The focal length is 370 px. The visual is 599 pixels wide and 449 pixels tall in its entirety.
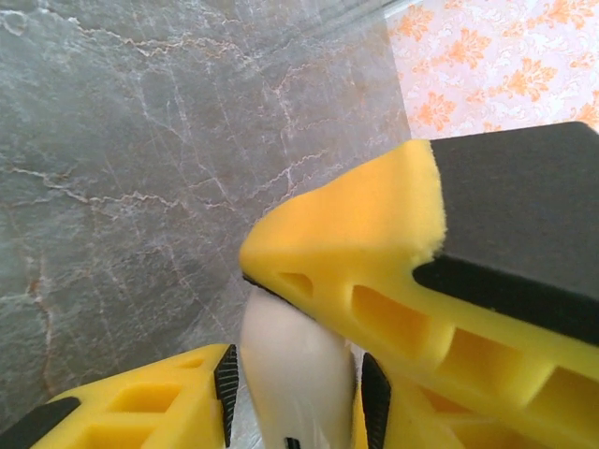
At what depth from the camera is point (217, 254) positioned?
13.0cm

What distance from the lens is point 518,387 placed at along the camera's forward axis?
45 millimetres

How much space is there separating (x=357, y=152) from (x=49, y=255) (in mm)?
237

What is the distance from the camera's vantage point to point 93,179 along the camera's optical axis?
0.313 feet

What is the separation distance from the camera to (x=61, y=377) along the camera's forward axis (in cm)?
8.0

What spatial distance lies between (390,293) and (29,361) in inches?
2.96

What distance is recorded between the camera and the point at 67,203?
0.290 feet

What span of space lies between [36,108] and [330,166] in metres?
0.171

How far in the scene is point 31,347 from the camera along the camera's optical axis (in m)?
0.076

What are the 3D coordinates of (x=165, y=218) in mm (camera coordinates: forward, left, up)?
(113, 40, 2)

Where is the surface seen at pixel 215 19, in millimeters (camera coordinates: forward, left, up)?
(158, 34, 89)

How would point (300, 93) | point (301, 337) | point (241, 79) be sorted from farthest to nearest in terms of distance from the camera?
point (300, 93) > point (241, 79) > point (301, 337)

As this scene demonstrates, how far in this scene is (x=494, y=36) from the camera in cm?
50.6

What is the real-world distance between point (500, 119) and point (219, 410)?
55.7 centimetres

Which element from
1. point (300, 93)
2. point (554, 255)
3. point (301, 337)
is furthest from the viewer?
point (300, 93)

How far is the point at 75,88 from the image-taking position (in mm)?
96

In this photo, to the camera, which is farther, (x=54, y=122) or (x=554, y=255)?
(x=54, y=122)

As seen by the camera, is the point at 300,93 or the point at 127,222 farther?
the point at 300,93

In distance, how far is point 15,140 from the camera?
81 millimetres

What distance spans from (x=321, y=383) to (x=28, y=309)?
0.207ft

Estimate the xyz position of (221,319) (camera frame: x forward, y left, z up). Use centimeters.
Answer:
(12.5, 2.5, -3.2)

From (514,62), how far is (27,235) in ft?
1.944

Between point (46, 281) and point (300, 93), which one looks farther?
point (300, 93)
